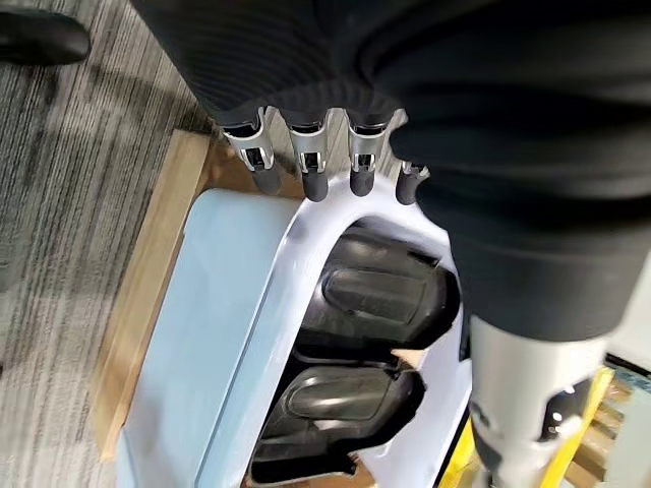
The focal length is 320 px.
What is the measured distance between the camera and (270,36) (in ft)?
0.199

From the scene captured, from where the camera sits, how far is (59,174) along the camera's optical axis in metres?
0.465

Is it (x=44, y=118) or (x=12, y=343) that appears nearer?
(x=44, y=118)

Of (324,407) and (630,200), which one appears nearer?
(630,200)

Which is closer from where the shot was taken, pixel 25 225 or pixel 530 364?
pixel 530 364

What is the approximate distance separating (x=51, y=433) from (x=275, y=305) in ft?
2.232

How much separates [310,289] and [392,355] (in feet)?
0.818

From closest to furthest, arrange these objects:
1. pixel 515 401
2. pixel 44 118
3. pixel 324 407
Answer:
pixel 515 401
pixel 324 407
pixel 44 118

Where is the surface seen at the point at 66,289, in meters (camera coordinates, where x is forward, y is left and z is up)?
(0.517, 0.430, -0.044)

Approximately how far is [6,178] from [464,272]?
1.997 ft

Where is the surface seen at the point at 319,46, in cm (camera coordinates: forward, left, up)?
(6.0, 0.2, 4.1)

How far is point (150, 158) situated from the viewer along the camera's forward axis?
524 millimetres

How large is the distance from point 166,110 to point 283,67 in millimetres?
554

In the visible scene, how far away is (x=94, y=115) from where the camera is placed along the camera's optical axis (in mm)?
464

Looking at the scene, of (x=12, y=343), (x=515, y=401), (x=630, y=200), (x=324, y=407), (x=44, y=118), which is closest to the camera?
(x=630, y=200)

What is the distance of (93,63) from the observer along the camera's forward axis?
44.4 centimetres

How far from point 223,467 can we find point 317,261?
13.6cm

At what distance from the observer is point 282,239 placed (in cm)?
18.5

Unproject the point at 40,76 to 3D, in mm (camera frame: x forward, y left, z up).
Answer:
(417, 387, 246)

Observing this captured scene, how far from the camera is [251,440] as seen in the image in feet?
0.636

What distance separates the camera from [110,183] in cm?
50.5

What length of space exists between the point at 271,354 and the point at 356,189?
10.5 cm

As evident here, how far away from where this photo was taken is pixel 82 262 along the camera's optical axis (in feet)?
1.698
